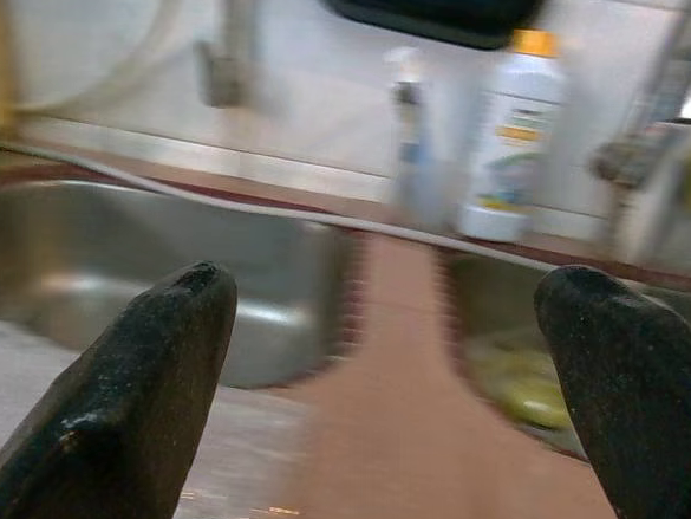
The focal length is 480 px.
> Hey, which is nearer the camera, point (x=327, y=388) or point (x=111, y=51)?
point (x=327, y=388)
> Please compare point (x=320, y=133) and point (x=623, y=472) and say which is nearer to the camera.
point (x=623, y=472)
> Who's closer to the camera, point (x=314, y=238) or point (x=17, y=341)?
point (x=17, y=341)
